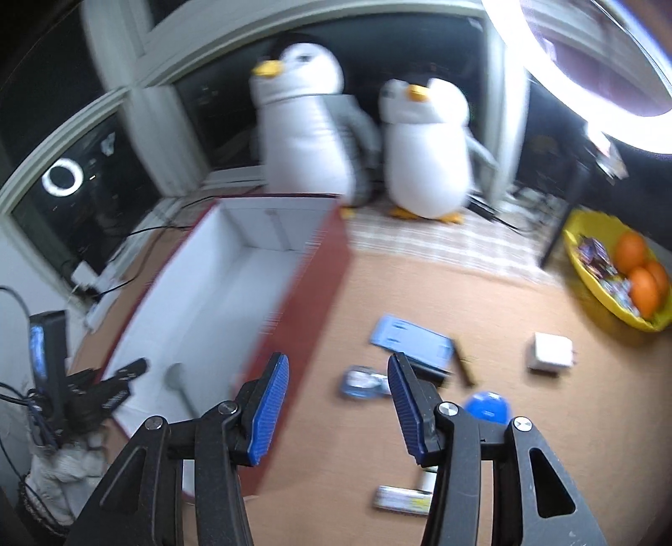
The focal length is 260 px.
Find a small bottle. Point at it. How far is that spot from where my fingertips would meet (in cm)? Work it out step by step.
Where the fingertips would meet: pixel (339, 363), depth ≈ 12.9 cm
Small bottle: pixel (361, 381), depth ≈ 23.0 cm
Forward = object depth - fingertip depth = 23.0 - 12.9 = 10.1 cm
Right of the fingertips ≈ 2.2 cm
Down from the fingertips ≈ 4.7 cm
Straight-line distance = √(forward² + right² + down²) = √(10.1² + 2.2² + 4.7²) = 11.4 cm
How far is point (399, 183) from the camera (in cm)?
32.8
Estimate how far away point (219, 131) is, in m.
0.482
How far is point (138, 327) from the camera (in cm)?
22.9
